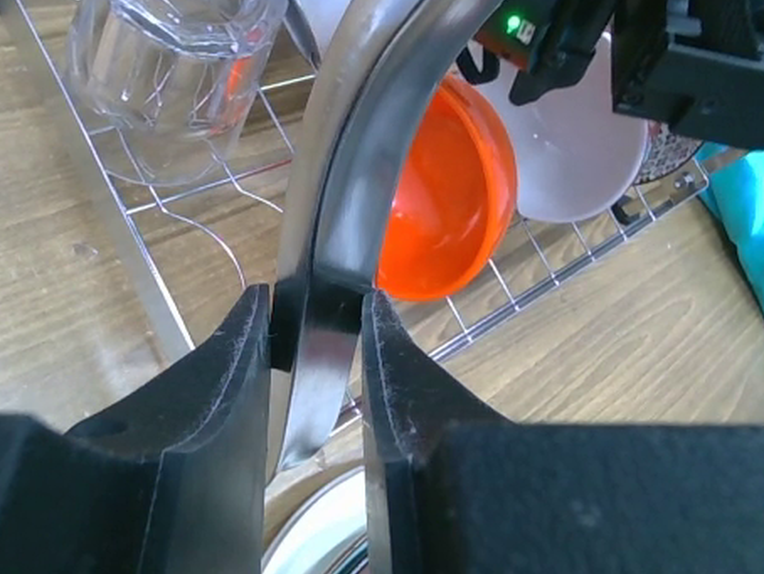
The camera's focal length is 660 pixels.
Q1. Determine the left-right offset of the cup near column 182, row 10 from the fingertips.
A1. 5.1 centimetres left

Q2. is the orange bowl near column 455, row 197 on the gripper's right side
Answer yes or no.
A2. yes

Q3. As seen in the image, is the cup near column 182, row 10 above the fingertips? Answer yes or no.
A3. yes

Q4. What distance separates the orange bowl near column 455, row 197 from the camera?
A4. 28.6 centimetres

